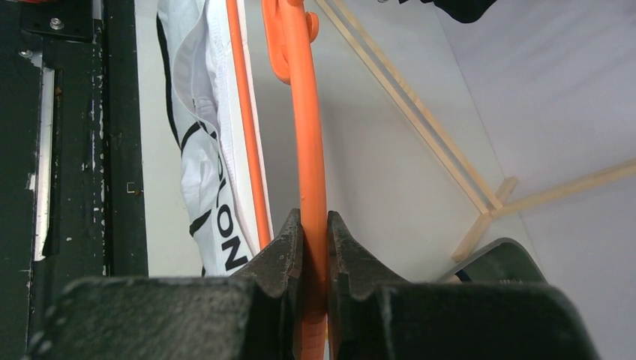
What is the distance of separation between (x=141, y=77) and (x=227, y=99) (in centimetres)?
32.8

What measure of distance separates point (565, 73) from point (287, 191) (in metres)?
0.567

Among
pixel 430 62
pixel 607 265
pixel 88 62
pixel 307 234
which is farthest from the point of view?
pixel 430 62

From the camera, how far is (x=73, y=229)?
0.338 meters

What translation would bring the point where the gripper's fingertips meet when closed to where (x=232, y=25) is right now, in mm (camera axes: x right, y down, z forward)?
(-48, -104, 31)

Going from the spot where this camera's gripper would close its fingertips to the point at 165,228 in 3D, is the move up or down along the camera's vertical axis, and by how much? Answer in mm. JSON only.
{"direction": "down", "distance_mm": 40}

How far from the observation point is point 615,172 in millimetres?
441

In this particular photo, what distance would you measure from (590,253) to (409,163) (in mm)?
363

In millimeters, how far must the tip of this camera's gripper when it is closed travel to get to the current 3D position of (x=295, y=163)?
340

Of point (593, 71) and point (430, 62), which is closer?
point (593, 71)

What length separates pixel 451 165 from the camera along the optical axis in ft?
2.054

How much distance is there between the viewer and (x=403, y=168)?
1.881 ft

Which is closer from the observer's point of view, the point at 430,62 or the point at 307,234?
the point at 307,234

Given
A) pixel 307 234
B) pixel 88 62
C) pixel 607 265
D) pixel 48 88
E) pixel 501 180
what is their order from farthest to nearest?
pixel 501 180 → pixel 607 265 → pixel 88 62 → pixel 48 88 → pixel 307 234

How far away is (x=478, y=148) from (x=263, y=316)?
74.4cm

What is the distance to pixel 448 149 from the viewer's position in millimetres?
639

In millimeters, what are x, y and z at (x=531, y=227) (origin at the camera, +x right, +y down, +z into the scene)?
(433, 97, 658)

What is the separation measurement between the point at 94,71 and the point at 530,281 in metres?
0.738

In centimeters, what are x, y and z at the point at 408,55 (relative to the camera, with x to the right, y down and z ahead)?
(19.3, -27.3, 70.7)

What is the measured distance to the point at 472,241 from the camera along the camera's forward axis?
564mm

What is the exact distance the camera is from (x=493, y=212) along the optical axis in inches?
23.97

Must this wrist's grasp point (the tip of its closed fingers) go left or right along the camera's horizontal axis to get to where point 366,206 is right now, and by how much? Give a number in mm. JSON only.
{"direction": "right", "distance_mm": 73}

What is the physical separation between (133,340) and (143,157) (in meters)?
0.421

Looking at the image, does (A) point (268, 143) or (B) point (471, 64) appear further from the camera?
(B) point (471, 64)

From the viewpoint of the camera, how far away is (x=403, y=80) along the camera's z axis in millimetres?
640

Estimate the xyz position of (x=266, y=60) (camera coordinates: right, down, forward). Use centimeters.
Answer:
(-8.9, -19.8, 53.4)

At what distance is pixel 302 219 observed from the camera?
110 mm
